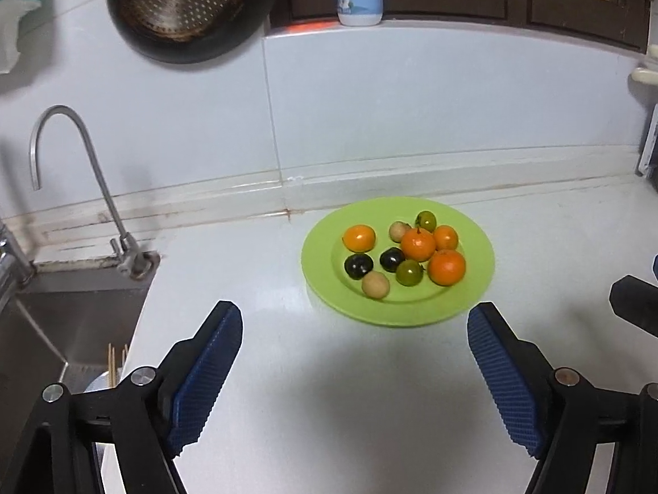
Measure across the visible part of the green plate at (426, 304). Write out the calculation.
Actual size ~ 21.4 cm
Edges: (301, 262), (493, 262)
Apparent size = 493 - 301 = 192 px
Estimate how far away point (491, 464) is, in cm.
20.0
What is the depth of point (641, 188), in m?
0.523
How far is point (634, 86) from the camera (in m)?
0.470
